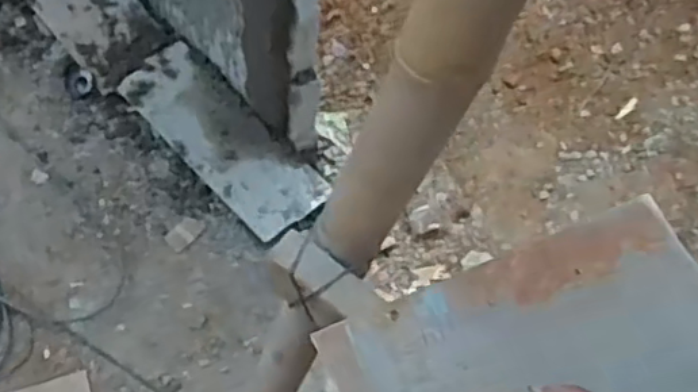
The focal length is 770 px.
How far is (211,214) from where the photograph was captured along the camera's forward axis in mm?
1817

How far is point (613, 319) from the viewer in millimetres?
677

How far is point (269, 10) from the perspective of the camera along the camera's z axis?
1613 millimetres

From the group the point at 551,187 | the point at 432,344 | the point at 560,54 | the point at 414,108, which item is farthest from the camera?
the point at 560,54

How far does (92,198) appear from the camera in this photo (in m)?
1.789

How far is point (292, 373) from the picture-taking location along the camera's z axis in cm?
90.0

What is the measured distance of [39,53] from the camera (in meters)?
1.956

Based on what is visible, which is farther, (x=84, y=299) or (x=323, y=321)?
(x=84, y=299)

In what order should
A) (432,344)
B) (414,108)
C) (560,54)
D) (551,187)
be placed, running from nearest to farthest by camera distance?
(414,108)
(432,344)
(551,187)
(560,54)

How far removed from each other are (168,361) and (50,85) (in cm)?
79.5

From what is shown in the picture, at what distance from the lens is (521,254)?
691 millimetres

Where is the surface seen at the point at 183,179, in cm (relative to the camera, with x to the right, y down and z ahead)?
(-40.5, -4.0, 185.8)

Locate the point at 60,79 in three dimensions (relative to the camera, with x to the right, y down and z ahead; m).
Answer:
(-0.737, -0.298, 1.935)

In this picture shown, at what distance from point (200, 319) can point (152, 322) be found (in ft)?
0.364

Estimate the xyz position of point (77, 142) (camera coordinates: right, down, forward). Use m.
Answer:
(-0.669, -0.132, 1.860)

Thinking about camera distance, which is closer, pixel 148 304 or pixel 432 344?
pixel 432 344

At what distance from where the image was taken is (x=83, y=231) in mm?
1744

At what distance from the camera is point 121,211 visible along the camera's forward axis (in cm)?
178.8

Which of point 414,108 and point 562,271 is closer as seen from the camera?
point 414,108

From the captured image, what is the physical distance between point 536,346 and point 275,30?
3.681 ft

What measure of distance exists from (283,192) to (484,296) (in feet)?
4.075

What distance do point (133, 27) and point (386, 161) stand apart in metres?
1.621

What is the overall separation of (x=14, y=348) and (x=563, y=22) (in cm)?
163.8
